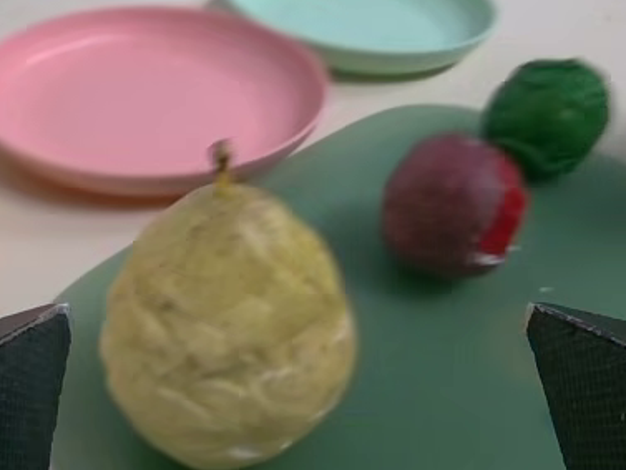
how far is pixel (x=377, y=112) from pixel (x=457, y=178) in real life
around 0.155 m
Where along the depth axis is pixel (x=20, y=239), counting from the camera?
around 0.270 m
Give the depth of pixel (x=362, y=107) relative to the camera.
around 0.397 m
What's the camera depth reading for pixel (x=377, y=112)?
around 0.394 m
Checking: how far is pixel (x=552, y=85) from pixel (x=389, y=68)?
around 0.124 m
